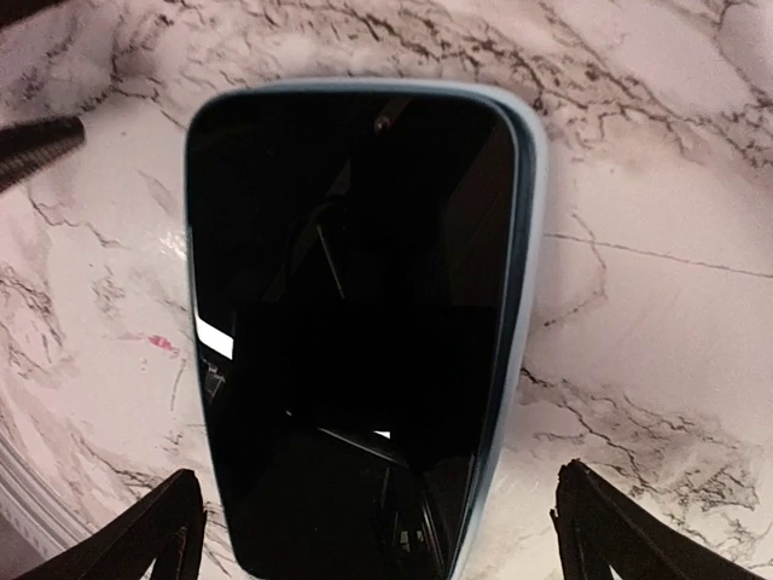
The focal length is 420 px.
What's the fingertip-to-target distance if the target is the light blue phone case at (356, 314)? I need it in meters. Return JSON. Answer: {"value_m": 0.046}
